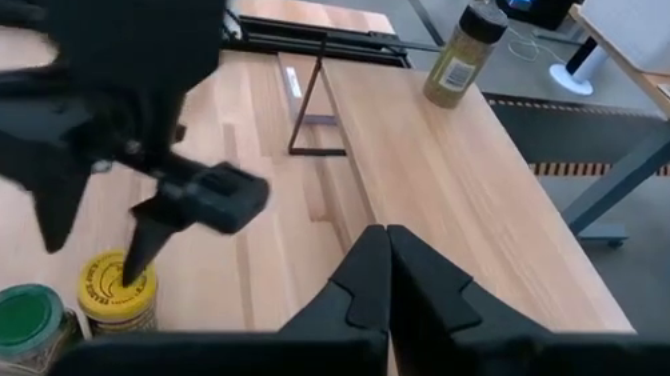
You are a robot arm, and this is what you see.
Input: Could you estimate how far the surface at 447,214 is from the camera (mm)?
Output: About 370 millimetres from the camera.
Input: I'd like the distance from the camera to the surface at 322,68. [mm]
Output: I'd say 462 millimetres.
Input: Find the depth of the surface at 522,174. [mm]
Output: Roughly 437 millimetres from the viewpoint.
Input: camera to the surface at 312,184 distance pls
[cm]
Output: Estimated at 55 centimetres.
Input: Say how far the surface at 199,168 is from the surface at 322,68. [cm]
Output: Estimated: 24 centimetres.
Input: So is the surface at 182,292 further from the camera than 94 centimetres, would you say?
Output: no
